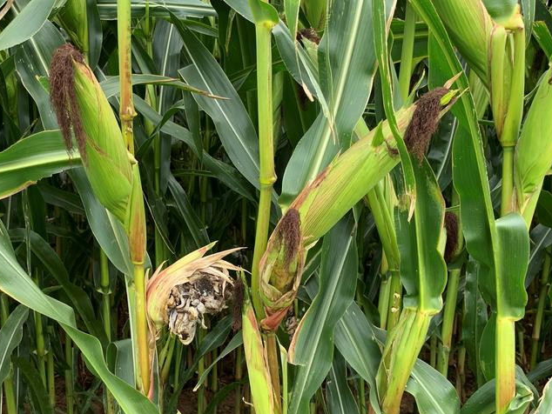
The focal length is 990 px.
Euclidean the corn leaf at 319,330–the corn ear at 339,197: 0.217 meters
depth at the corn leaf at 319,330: 1.198 meters
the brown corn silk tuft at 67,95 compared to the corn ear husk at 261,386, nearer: the brown corn silk tuft
